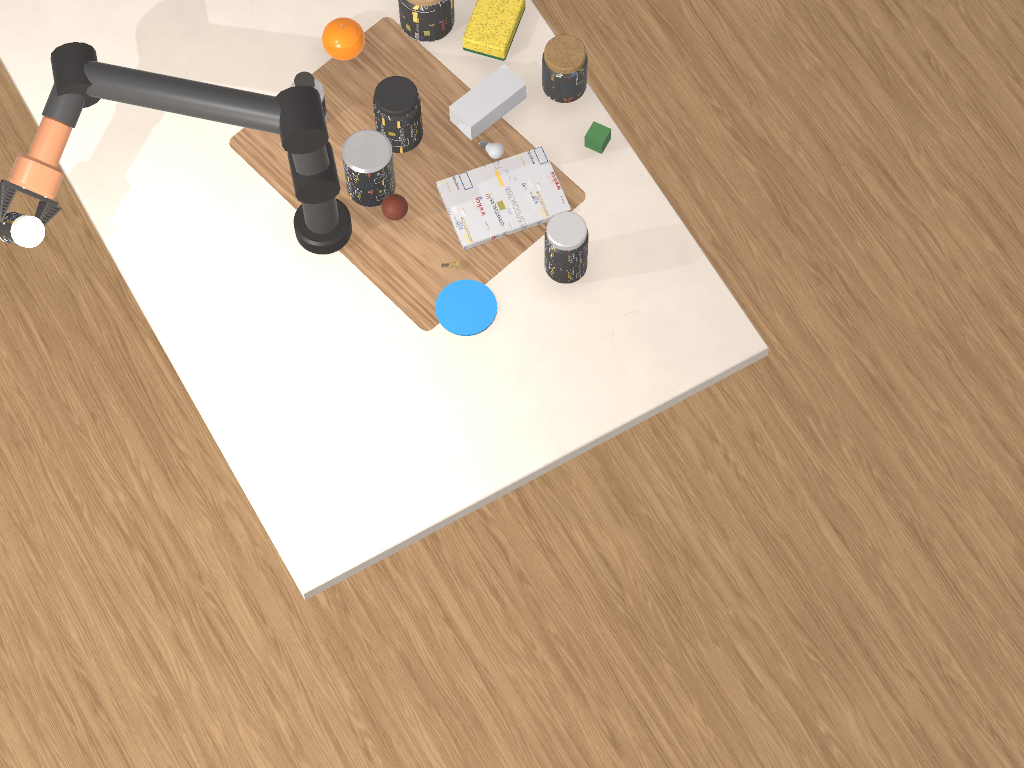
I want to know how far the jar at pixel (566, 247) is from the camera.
About 11.3ft
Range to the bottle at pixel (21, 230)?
About 11.0ft
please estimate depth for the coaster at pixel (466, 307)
About 11.6ft
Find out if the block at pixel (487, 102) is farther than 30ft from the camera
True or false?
False
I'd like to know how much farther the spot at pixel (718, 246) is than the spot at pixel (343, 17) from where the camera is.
About 2.9ft
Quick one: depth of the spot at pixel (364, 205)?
About 11.8ft
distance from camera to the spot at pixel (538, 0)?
About 15.8ft
